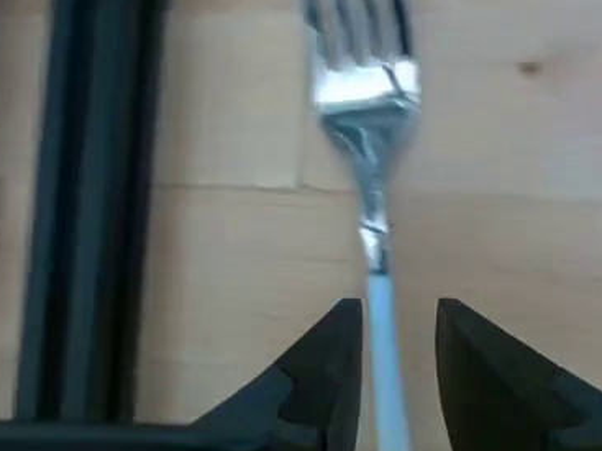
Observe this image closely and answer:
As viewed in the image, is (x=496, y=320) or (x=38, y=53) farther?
(x=38, y=53)

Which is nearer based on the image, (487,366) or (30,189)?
(487,366)

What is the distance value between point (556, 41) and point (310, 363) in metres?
0.11

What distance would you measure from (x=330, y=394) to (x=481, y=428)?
26 millimetres

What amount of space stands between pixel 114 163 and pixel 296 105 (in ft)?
0.17

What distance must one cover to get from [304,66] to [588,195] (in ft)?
0.27

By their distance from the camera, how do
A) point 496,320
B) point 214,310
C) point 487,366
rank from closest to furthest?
1. point 487,366
2. point 496,320
3. point 214,310

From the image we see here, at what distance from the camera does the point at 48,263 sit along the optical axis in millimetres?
144

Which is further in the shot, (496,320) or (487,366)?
(496,320)

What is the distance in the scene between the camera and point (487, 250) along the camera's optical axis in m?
0.13

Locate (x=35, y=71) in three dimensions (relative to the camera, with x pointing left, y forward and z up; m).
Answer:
(0.075, 0.157, 0.044)

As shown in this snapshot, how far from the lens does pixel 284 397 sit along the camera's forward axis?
65 millimetres

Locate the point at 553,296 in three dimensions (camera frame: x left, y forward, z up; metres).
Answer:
(-0.062, 0.126, -0.017)

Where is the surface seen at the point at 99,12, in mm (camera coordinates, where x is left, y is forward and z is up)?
(52, 144, 56)

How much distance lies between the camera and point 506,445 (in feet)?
0.22

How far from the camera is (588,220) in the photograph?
125 mm

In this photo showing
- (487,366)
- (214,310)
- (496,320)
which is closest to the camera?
(487,366)

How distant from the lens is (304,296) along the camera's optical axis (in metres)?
0.14

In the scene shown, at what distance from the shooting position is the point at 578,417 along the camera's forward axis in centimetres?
5.7

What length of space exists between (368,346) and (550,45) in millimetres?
90

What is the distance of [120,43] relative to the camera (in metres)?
0.14

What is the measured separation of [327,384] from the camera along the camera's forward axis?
2.69 inches
